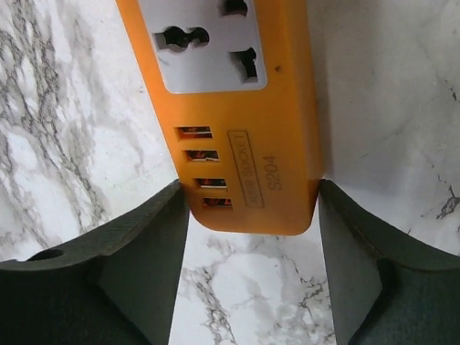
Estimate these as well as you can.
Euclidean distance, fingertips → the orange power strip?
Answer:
2.8 inches
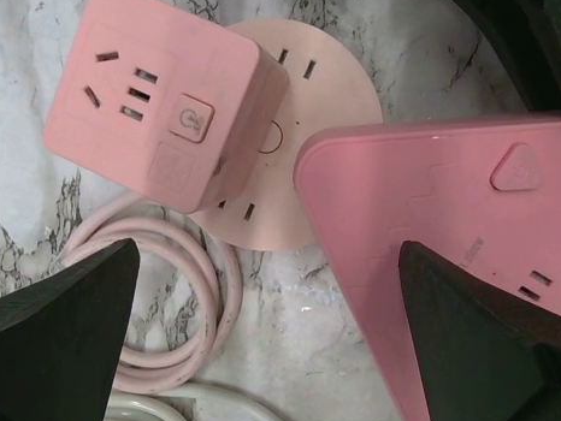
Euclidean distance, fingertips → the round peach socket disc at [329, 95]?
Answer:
3.1 inches
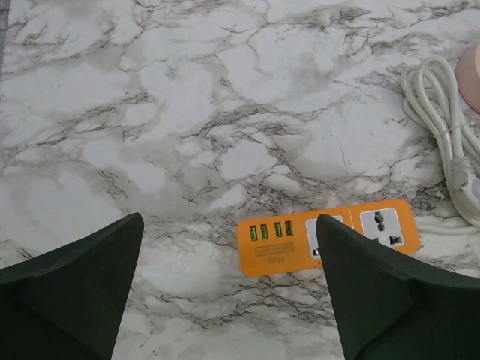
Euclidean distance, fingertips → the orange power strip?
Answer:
4.6 inches
